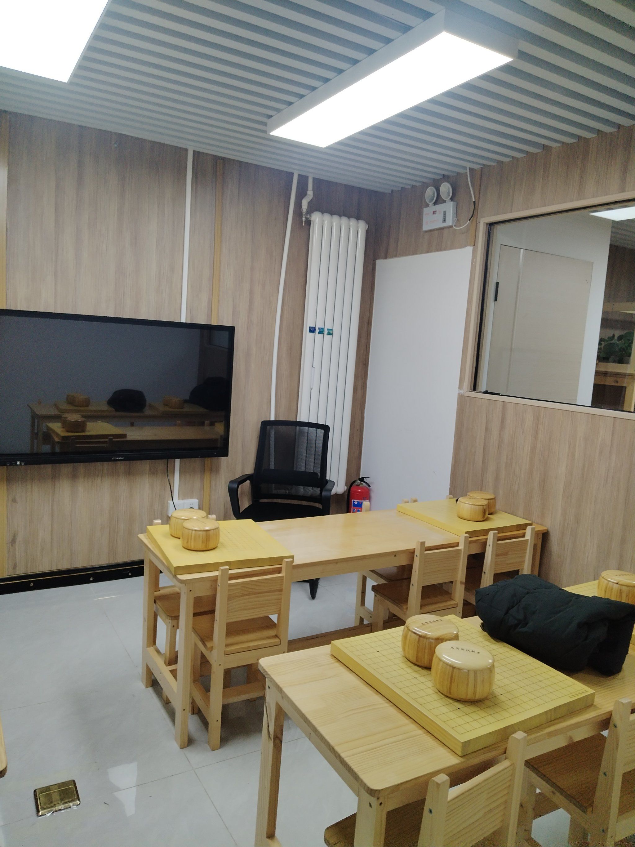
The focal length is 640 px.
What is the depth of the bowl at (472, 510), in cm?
298.1
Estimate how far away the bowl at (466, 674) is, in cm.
145.5
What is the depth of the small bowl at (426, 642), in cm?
160.5
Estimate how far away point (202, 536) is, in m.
2.307
